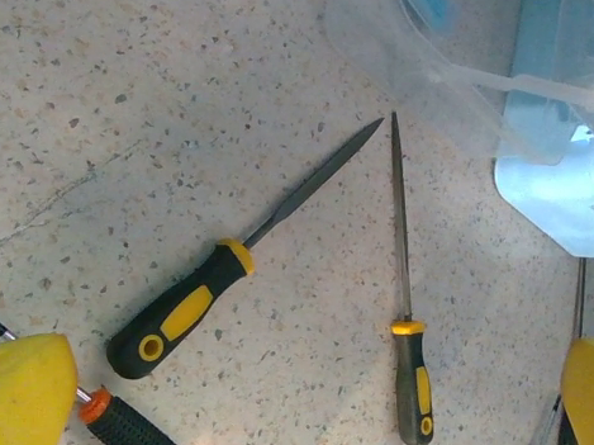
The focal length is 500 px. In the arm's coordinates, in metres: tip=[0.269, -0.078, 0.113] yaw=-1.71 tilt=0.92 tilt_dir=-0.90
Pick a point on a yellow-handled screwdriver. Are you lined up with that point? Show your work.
Yellow-handled screwdriver: at (416, 421)
Where the gripper would land if lowered vertically: (126, 314)
Offset right in the picture ≈ 0.142 m
Offset up in the picture ≈ -0.061 m
Picture right, in the arm's axes = (cos(yaw), sin(yaw)) = (cos(-1.71), sin(-1.71)) = (-0.139, -0.990)
Picture up, in the arm's axes = (-sin(yaw), cos(yaw)) = (0.990, -0.139)
Move = offset right × picture right + offset up × picture up = 0.142 × (-0.139, -0.990) + (-0.061) × (0.990, -0.139) = (-0.080, -0.132) m
Goal = tip + move = (0.269, -0.078) + (-0.080, -0.132) = (0.189, -0.210) m
Distance to move = √((-0.080)² + (-0.132)²) = 0.154 m
Lined up (within 0.02 m)? 0.154 ≥ 0.02, so no
